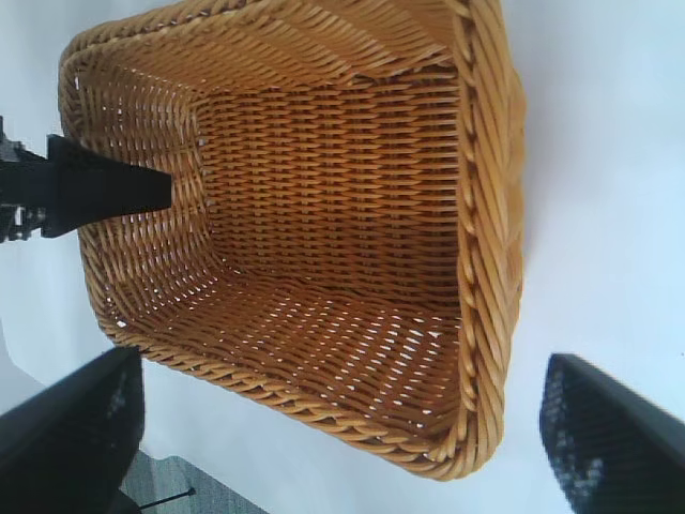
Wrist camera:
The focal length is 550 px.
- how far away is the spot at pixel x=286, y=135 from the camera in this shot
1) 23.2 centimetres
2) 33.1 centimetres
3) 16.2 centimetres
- 2) 33.1 centimetres
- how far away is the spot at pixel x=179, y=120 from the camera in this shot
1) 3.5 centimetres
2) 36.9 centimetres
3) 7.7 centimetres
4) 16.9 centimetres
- 2) 36.9 centimetres
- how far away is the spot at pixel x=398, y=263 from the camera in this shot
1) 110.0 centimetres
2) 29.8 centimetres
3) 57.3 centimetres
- 2) 29.8 centimetres
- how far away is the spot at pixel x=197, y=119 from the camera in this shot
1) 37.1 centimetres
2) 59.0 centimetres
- 1) 37.1 centimetres
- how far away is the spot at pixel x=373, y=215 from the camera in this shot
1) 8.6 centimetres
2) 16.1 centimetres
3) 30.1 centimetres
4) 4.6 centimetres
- 3) 30.1 centimetres
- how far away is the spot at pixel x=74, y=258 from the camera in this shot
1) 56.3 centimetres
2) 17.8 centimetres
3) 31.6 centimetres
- 1) 56.3 centimetres
